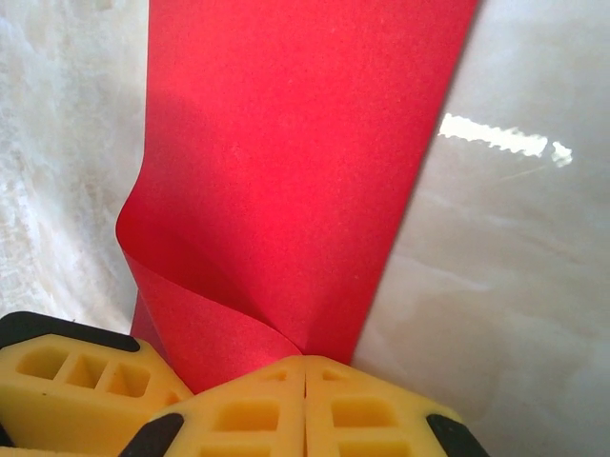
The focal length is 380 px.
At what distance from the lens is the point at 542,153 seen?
0.182 feet

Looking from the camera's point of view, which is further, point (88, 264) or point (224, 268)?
point (88, 264)

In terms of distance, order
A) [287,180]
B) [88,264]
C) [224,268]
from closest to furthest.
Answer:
[287,180] < [224,268] < [88,264]

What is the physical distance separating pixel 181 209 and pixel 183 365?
5.0 centimetres

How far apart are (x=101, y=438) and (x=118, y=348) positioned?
2.7 centimetres

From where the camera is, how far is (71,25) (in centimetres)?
14.0

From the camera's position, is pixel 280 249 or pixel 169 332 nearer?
pixel 280 249

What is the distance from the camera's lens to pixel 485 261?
0.210ft

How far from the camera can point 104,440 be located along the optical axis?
3.80 inches

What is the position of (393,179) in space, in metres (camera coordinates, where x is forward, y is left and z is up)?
(0.072, -0.017, 0.010)

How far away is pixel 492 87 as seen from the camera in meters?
0.058

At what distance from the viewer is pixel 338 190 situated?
8.0cm

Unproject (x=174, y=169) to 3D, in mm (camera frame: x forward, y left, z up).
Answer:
(115, 40, 19)

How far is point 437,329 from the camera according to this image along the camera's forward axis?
72 mm

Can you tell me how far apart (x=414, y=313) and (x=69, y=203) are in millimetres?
175

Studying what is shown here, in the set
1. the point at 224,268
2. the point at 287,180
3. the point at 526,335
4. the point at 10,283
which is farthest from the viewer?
the point at 10,283

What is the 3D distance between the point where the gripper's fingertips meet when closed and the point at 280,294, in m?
0.021

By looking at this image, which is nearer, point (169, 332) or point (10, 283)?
point (169, 332)

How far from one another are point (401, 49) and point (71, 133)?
15.3 cm

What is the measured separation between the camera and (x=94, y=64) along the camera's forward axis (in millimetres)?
135

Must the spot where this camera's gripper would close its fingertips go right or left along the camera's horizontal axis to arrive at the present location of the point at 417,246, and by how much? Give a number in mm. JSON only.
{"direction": "right", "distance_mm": 21}

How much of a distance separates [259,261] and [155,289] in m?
0.048

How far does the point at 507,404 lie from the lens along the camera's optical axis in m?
0.067

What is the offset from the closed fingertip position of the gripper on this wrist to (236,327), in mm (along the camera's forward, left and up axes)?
(14, 20, 8)

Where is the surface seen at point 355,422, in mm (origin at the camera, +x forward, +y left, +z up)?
(72, -10, -36)

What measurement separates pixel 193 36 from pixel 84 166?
3.67 inches

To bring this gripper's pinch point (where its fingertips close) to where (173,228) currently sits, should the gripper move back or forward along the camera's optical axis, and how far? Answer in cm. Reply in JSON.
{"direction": "forward", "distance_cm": 2.8}
